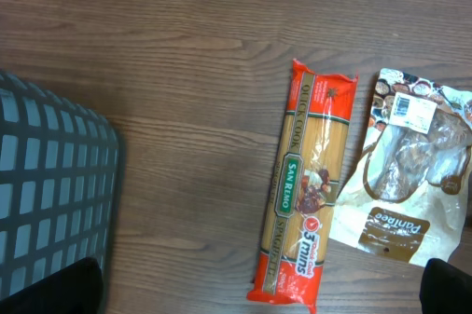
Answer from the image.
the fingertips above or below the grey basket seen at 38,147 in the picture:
below
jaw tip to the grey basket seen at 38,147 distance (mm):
236
